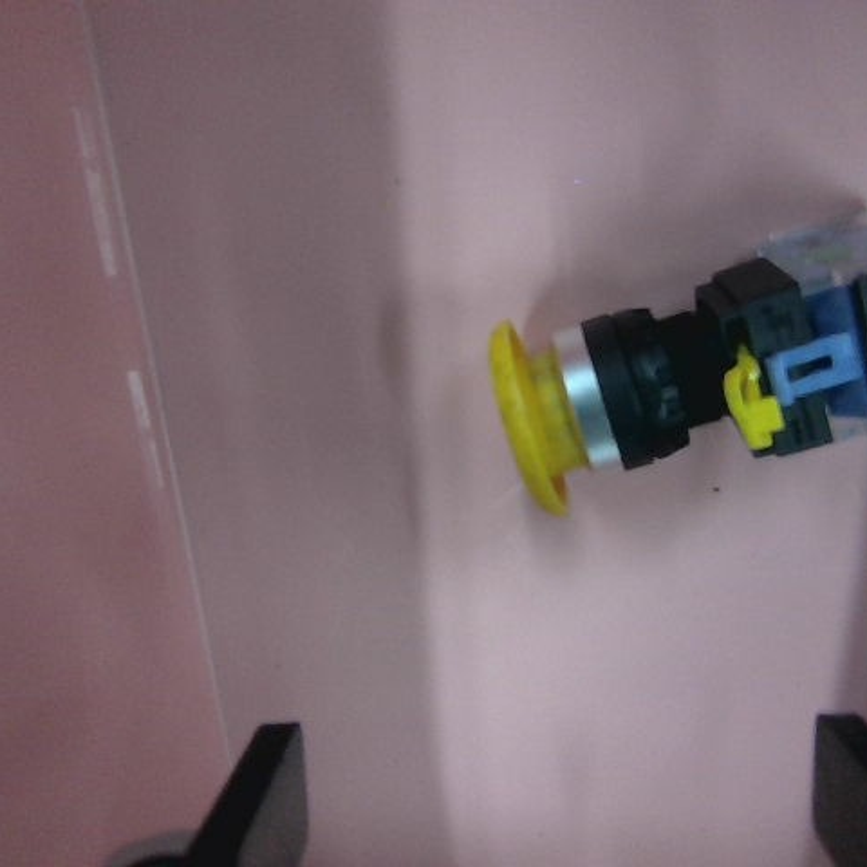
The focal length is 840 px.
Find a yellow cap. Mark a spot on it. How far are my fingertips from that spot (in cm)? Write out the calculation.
Where the fingertips would meet: pixel (553, 738), depth ≈ 16.0 cm
Yellow cap: pixel (542, 425), depth ≈ 14.8 cm
Ahead = object depth - fingertip depth = 14.8 - 16.0 = -1.2 cm
Right of the fingertips ≈ -0.3 cm
Down from the fingertips ≈ -6.0 cm
Total distance = sqrt(ahead^2 + right^2 + down^2) = sqrt((-1.2)^2 + (-0.3)^2 + (-6.0)^2) = 6.1 cm
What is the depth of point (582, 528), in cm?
19.2
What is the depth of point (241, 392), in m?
0.185
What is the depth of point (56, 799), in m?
0.156
